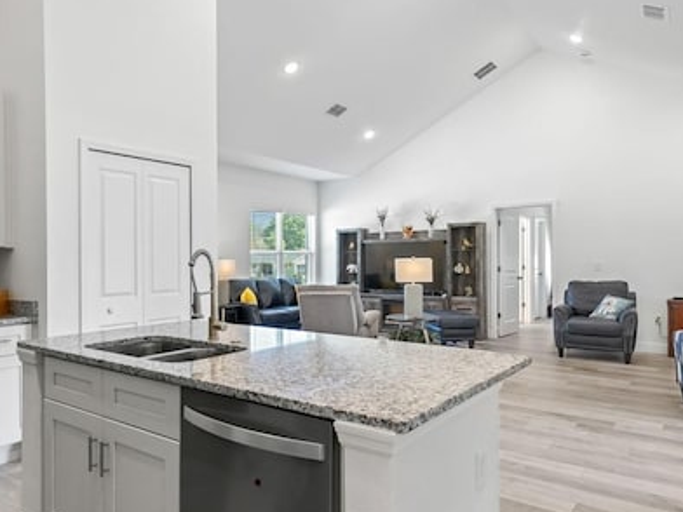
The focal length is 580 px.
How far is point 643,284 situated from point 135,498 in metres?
7.17

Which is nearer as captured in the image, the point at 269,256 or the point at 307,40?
the point at 307,40

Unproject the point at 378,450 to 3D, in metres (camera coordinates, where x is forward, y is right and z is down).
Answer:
(1.38, 0.08, 0.46)

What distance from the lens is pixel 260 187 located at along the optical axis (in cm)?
930

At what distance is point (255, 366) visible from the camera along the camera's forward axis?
1.95 metres

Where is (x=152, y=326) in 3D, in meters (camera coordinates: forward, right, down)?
(2.95, -0.98, 0.36)

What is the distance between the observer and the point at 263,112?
6.93 metres

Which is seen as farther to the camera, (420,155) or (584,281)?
(420,155)

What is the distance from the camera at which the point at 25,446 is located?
2.42 meters

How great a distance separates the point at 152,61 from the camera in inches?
155

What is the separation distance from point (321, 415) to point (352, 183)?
8.83 m

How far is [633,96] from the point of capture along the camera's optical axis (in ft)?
24.8

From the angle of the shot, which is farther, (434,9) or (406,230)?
(406,230)

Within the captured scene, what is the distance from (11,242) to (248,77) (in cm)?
339

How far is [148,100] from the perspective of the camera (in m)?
3.94

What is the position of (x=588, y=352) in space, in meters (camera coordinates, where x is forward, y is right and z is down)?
(7.34, 3.00, 1.18)

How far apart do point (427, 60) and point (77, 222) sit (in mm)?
5204

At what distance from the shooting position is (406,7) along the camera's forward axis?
617 cm

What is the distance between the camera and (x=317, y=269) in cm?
1054

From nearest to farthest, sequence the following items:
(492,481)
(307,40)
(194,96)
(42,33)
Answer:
(492,481) → (42,33) → (194,96) → (307,40)

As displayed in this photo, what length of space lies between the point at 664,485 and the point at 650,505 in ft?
1.10

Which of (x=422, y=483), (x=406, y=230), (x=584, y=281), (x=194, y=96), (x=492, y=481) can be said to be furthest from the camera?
(x=406, y=230)

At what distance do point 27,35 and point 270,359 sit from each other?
278cm
